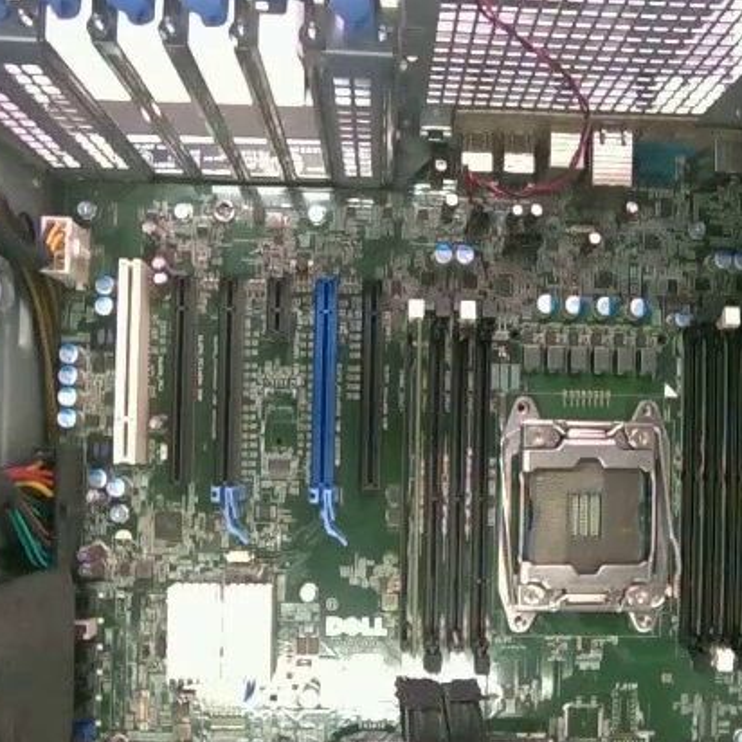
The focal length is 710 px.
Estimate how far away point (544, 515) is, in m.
0.314
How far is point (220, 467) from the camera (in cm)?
30.3
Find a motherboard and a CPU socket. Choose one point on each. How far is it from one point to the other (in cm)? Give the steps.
Motherboard: pixel (429, 431), depth ≈ 31.4 cm
CPU socket: pixel (589, 546), depth ≈ 31.4 cm
Gap in the image plane ≈ 8.8 cm
Depth gap = 31.4 - 31.4 = 0.0 cm
Distance = √(gap in the image plane² + depth gap²) = √(8.8² + 0.0²) = 8.8 cm
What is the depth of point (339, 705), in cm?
31.0
